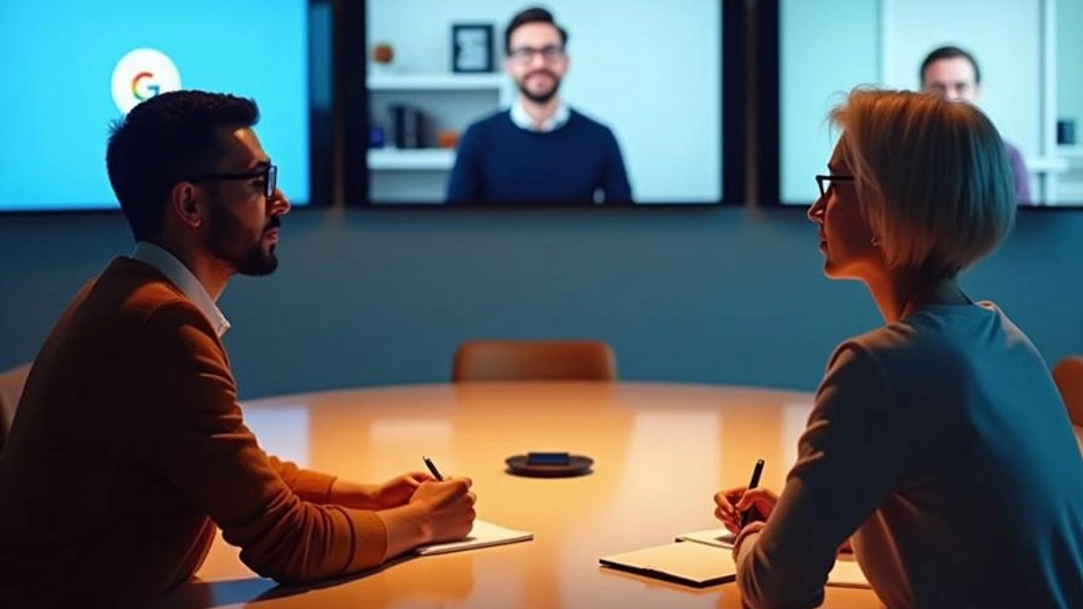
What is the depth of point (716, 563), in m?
1.829
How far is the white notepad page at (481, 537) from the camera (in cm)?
197.3
